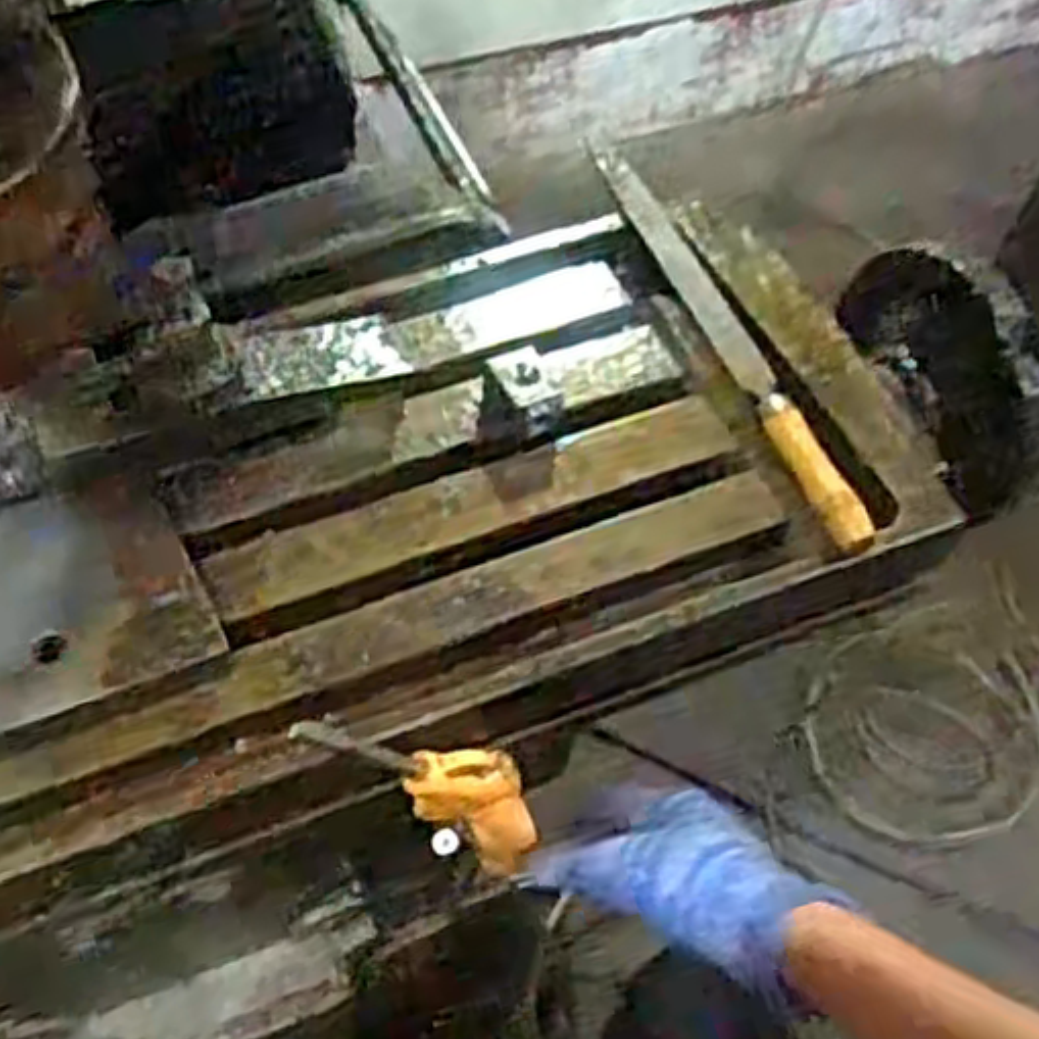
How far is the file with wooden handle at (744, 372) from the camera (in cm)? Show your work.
Opposite edges: (599, 152), (864, 550)
Real span ≈ 23.2 cm
Span in pixels = √((864 - 599)² + (550 - 152)²) = 478 px
Focal length ≈ 1320 px
Distance = focal length × real span / span in pixels = 1320 × 23.2 / 478 = 64.1 cm
